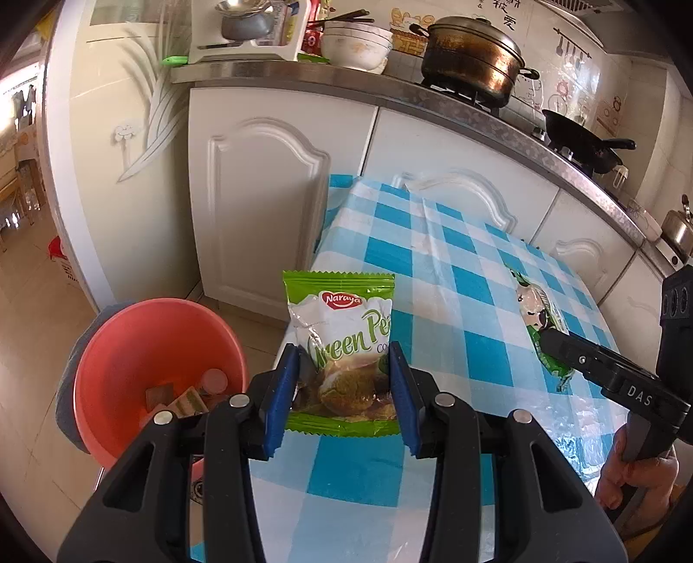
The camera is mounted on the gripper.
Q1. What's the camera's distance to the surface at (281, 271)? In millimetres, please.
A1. 664

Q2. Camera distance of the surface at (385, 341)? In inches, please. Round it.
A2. 4

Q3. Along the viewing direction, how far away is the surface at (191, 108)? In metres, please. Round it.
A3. 0.41

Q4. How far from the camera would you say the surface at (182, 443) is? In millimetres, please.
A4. 60

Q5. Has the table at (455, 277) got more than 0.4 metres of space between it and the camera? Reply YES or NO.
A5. NO

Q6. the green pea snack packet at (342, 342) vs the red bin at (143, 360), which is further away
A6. red bin

